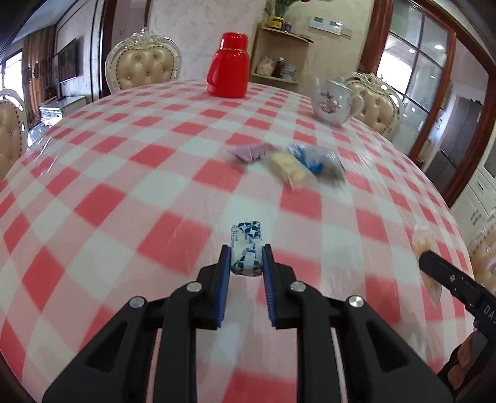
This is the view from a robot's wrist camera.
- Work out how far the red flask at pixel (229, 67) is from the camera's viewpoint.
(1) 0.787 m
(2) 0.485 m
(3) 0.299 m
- (2) 0.485 m
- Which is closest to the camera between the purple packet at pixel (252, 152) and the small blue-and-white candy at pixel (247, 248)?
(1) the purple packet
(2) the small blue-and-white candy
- (2) the small blue-and-white candy
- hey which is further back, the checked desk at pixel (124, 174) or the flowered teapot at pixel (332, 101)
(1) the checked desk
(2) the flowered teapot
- (2) the flowered teapot
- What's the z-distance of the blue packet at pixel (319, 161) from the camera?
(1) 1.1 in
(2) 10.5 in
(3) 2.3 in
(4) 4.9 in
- (2) 10.5 in
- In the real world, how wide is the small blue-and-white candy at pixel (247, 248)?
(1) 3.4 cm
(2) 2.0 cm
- (2) 2.0 cm
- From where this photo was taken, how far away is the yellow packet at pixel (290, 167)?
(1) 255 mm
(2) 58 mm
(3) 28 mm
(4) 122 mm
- (1) 255 mm
